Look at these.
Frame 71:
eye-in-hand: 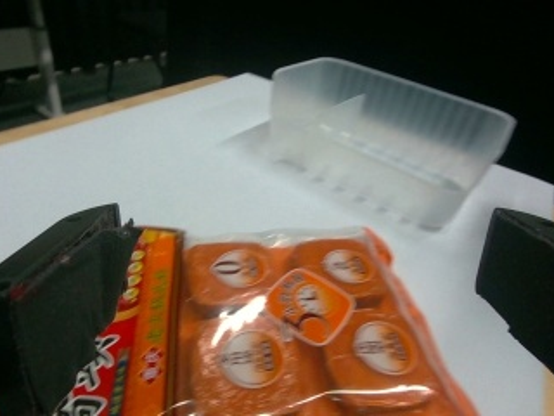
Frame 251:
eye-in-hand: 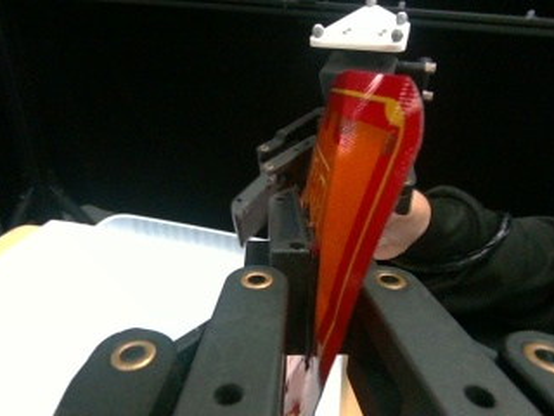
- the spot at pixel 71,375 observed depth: 0.38m
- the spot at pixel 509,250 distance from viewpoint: 0.42m
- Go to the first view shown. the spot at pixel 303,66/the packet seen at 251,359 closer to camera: The packet seen at 251,359
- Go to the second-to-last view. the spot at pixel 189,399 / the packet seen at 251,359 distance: 0.04m
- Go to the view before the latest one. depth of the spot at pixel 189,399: 0.19m
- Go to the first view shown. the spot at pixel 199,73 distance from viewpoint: 1.56m
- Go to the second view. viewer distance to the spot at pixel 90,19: 1.18m
